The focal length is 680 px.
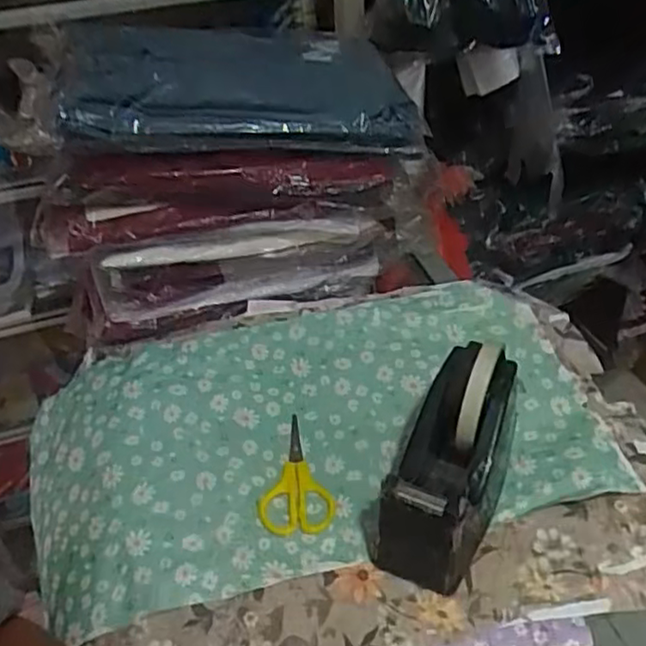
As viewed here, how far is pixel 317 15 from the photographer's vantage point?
40.05 inches

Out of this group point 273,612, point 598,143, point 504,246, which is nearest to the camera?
point 273,612

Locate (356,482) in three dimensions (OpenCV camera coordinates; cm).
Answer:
(2.6, 12.0, 51.4)

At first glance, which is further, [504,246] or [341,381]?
[504,246]

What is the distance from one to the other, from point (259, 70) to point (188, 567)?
42.3 cm

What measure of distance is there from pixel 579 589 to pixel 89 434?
0.380 meters

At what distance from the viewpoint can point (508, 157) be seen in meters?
1.182

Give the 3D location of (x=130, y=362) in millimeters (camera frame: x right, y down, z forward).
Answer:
(-171, 35, 605)

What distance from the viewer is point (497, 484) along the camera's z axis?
0.482 metres

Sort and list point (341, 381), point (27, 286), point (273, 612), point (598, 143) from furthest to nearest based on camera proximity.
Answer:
point (598, 143) > point (27, 286) > point (341, 381) > point (273, 612)

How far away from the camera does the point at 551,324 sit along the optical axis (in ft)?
2.039

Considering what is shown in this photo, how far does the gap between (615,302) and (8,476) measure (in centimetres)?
132.9

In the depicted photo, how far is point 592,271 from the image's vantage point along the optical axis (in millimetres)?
1423

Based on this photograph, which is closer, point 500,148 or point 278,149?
point 278,149

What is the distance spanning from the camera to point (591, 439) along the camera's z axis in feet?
1.689

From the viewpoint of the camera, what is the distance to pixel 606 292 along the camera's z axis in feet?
4.875

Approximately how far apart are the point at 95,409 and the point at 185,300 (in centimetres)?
13.3

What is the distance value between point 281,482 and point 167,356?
167mm

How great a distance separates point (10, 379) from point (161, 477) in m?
0.958

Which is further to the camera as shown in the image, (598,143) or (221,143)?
(598,143)

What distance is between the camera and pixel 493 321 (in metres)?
0.615

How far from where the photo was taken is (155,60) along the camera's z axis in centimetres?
59.6

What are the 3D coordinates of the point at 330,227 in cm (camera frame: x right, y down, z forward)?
(0.7, -8.9, 63.0)
